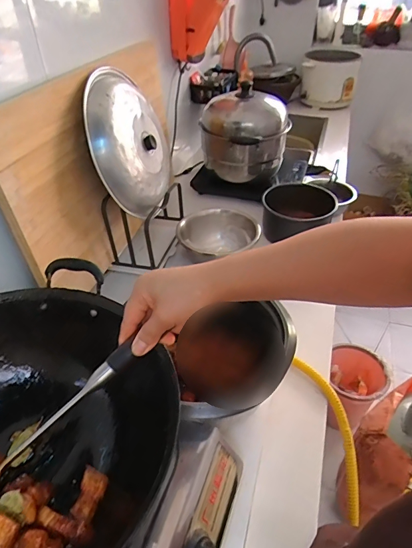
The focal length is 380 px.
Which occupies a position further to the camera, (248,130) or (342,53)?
(342,53)

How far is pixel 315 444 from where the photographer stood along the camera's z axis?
0.693 metres

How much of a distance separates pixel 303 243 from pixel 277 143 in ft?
3.038

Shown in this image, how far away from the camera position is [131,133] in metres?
0.804

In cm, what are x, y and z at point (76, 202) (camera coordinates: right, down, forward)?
(-27.0, -15.0, 78.7)

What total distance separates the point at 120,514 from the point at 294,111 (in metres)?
1.976

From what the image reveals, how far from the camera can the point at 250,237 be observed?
1.038m

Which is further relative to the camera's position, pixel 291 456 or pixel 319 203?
pixel 319 203

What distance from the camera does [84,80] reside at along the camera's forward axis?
743 mm

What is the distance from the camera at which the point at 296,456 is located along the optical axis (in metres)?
0.692

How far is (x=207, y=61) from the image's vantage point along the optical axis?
154.3cm

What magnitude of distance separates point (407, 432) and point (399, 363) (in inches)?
33.68

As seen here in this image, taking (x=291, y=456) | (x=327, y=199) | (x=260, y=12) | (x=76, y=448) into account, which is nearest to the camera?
(x=76, y=448)

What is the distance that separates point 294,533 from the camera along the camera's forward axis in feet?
2.234

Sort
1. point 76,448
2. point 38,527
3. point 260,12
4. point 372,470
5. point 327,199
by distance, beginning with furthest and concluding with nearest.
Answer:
point 260,12 > point 327,199 > point 372,470 > point 76,448 > point 38,527

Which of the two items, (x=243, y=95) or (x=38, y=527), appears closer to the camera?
(x=38, y=527)

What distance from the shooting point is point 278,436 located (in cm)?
69.6

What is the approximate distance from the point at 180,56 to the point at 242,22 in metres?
0.968

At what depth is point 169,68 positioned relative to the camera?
1201 millimetres

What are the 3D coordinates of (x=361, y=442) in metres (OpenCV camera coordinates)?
(0.411, 0.446, 1.004)

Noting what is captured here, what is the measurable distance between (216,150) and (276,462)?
0.856 m

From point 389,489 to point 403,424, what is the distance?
0.155 meters

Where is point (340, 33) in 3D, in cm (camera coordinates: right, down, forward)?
(71.3, -127.5, 200.9)
